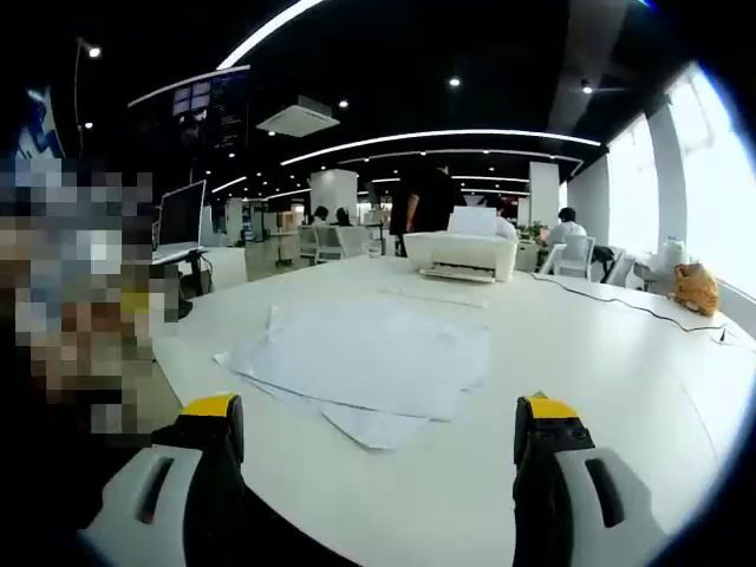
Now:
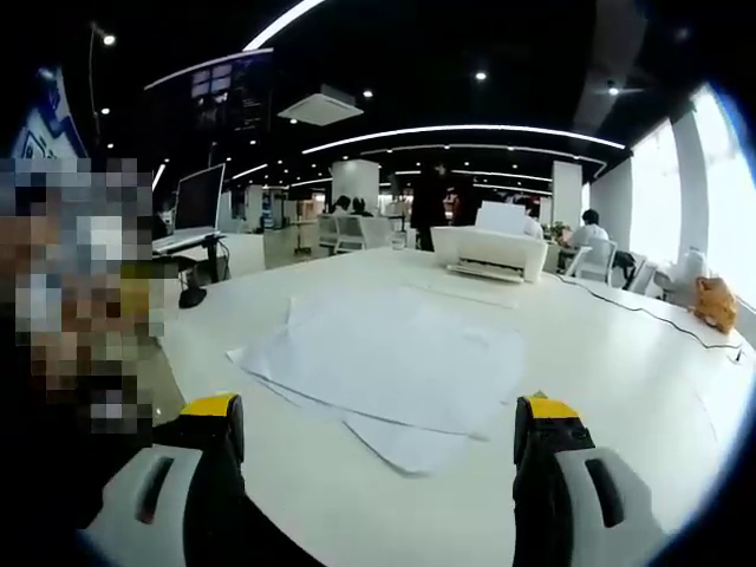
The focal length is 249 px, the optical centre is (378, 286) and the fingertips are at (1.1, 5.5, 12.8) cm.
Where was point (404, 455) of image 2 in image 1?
[371, 436]
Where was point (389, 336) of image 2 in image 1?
[363, 336]
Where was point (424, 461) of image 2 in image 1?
[390, 442]
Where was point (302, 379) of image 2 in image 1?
[284, 377]
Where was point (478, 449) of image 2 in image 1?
[441, 429]
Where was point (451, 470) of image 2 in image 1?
[415, 448]
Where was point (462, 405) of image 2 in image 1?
[427, 393]
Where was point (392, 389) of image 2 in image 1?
[363, 382]
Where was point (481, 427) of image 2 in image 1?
[445, 411]
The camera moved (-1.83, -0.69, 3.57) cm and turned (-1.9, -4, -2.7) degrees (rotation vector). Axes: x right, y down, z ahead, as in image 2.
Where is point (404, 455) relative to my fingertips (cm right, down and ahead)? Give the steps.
Match in image 1: (371, 436)
Lens distortion: too large to triangulate
Depth by eye ~ 17.5 cm
Right of the camera ~ 2.2 cm
Down from the camera ~ 14.3 cm
Offset = (right, down, depth) - fingertips = (2.2, 14.3, 17.5) - (1.1, 5.5, 12.8) = (1.1, 8.8, 4.7) cm
If I closed now, would that point be between the fingertips? no
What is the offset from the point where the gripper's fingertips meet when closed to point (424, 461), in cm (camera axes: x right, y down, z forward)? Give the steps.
Match in image 1: (390, 442)
Lens distortion: too large to triangulate
Depth by eye ~ 16.7 cm
Right of the camera ~ 3.8 cm
Down from the camera ~ 14.5 cm
Offset = (right, down, depth) - fingertips = (3.8, 14.5, 16.7) - (1.1, 5.5, 12.8) = (2.7, 9.0, 3.9) cm
If I closed now, would that point be between the fingertips? no
